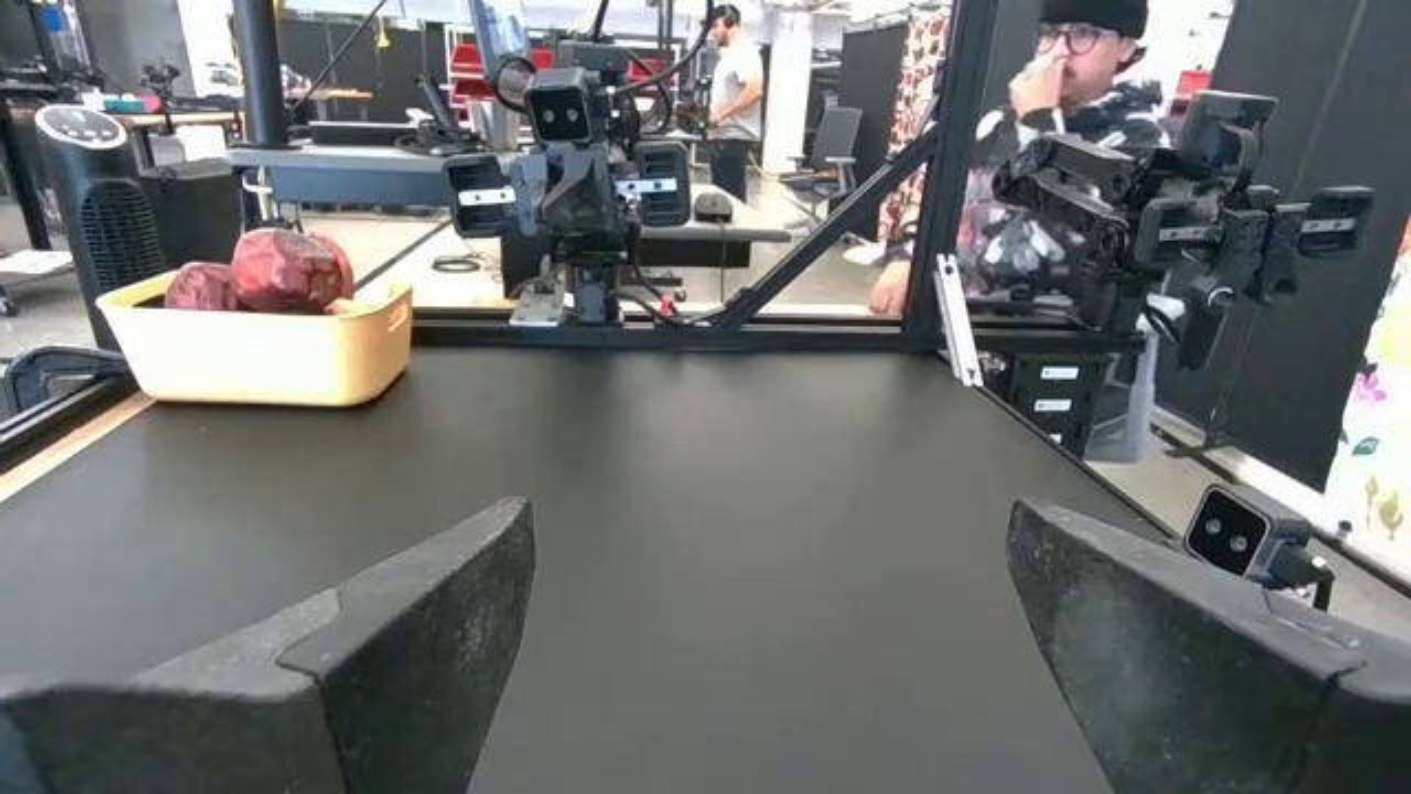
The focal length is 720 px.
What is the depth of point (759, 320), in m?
0.802
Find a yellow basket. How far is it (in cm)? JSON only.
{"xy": [208, 356], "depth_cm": 53.0}
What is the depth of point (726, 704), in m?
0.316
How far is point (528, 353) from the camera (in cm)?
71.0
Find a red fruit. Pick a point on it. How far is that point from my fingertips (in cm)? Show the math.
Where the fingertips would meet: at (778, 529), depth ≈ 11.0 cm
Red fruit: at (203, 285), depth ≈ 52.3 cm
Ahead = object depth − fingertip depth = 52.3 − 11.0 = 41.3 cm
Right of the fingertips ≈ -38.6 cm
Down from the fingertips ≈ -10.7 cm
Total distance = √(ahead² + right² + down²) = √(41.3² + (-38.6)² + (-10.7)²) = 57.5 cm
